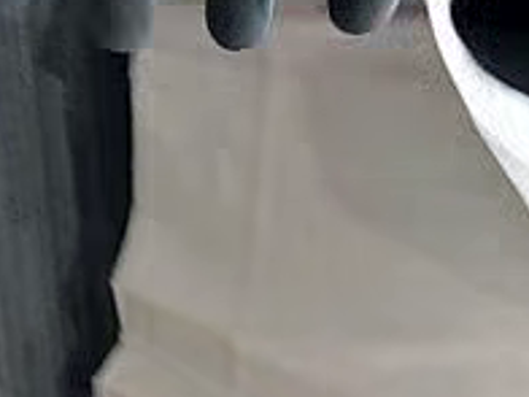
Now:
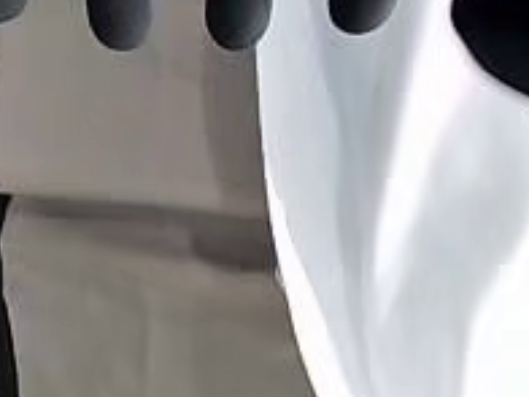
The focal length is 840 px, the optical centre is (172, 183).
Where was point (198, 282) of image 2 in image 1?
[320, 40]
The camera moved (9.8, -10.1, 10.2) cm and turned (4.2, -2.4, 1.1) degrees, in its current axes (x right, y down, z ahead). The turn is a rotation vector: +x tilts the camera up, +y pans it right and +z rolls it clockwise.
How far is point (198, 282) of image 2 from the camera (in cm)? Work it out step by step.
Same point in image 1: (320, 40)
Lens distortion: small
Corrected for the turn = (320, 40) rotated by (-4.2, 2.4, -1.1) degrees = (353, 99)
Disparity in y = 99 - 282 = -183 px
Pixels from centre = 99 - 183 = -84 px
Depth = (focal length * move down - pixels from centre * move ahead) / disparity = (840 * (-10.1) - (-84) * 10.2) / (-183) = (-8484 - (-856.8)) / (-183) = -7627.2 / (-183) = 41.7 cm
